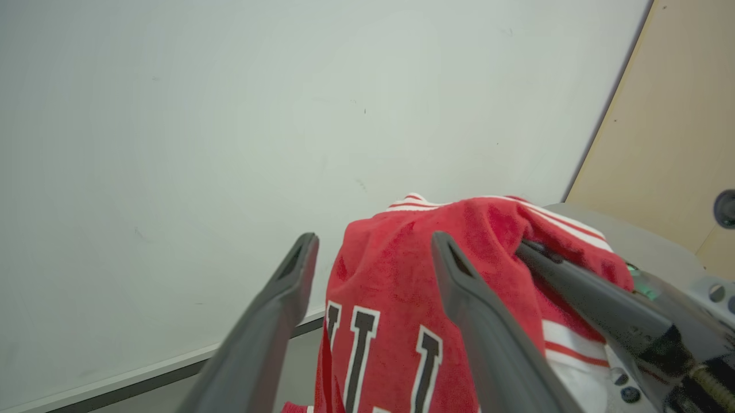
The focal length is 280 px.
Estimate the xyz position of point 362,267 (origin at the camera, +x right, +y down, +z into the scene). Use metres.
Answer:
(-0.003, 0.024, 0.142)

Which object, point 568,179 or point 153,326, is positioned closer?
point 153,326

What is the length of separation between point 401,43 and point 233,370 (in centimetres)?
66.8

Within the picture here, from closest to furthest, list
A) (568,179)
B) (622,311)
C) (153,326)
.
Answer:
(622,311) < (153,326) < (568,179)

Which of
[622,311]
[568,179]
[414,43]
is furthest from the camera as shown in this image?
[568,179]

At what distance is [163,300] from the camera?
51.3 cm

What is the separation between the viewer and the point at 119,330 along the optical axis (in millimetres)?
486

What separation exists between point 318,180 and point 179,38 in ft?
1.064

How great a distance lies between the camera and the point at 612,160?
1.260 m

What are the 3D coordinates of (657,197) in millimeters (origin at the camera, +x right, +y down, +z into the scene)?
(1231, -96, 1142)

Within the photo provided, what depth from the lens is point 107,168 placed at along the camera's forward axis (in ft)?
1.271

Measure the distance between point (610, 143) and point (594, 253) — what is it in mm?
1567

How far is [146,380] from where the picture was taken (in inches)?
21.81

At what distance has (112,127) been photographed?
373mm

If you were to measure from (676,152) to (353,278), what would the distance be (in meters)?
1.600

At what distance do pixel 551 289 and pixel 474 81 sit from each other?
762mm

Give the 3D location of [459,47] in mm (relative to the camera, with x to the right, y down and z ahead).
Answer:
(222, -422, 675)

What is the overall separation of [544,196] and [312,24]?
133.6 centimetres

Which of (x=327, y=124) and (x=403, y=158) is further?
(x=403, y=158)

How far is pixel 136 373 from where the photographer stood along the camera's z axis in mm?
539

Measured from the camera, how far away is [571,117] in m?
1.195

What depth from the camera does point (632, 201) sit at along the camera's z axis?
3.985ft
